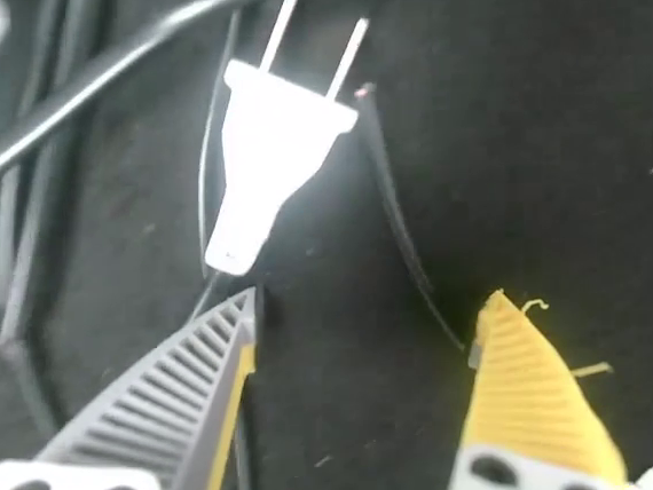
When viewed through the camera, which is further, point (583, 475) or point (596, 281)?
point (596, 281)

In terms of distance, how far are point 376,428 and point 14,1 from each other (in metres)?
0.122

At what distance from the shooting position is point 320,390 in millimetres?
129

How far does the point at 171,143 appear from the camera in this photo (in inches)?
4.22

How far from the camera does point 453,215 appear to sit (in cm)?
11.8

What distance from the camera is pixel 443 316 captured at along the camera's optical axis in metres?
0.127

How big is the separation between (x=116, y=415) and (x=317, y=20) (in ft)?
0.266

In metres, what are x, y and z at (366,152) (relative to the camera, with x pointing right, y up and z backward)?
(0.008, 0.020, -0.111)

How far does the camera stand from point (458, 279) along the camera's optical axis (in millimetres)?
124

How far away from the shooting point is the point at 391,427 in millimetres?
134

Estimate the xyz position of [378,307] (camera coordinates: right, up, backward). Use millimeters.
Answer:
(12, -15, -124)

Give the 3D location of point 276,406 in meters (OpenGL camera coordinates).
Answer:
(-0.012, -0.040, -0.129)

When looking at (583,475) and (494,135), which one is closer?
(583,475)

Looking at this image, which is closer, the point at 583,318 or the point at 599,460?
the point at 599,460

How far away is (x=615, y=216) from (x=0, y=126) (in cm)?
13.2

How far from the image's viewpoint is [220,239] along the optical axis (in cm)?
11.5

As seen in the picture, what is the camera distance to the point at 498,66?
0.108m

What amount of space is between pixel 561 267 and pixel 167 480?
0.316ft

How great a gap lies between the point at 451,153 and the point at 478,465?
6.3 centimetres

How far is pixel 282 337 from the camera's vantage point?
12.4cm

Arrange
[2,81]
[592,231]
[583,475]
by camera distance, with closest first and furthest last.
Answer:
[583,475], [2,81], [592,231]

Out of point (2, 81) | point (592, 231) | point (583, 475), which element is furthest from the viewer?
point (592, 231)
